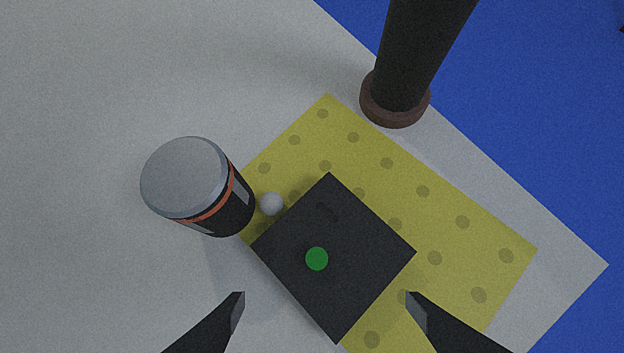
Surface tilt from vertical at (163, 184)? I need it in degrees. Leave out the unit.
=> 90
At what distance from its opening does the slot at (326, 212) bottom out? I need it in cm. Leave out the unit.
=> 0.4
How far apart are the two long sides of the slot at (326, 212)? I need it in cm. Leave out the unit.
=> 0.9
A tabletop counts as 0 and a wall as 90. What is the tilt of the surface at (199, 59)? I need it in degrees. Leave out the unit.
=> 0
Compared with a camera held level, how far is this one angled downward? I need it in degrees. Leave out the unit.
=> 69
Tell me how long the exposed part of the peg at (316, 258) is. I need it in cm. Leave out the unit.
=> 1.6
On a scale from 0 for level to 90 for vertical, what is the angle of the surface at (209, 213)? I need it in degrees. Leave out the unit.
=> 90
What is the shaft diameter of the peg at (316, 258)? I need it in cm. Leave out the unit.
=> 2.1
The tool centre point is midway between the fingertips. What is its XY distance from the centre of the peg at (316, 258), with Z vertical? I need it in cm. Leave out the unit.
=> 2.9
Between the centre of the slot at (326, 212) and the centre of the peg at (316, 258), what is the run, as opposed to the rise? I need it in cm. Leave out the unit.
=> 4.8
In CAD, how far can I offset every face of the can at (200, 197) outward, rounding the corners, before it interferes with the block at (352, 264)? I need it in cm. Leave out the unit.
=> 2.8
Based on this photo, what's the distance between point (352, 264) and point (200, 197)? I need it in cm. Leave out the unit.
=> 15.3
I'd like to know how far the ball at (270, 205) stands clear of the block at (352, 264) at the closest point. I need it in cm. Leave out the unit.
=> 1.0
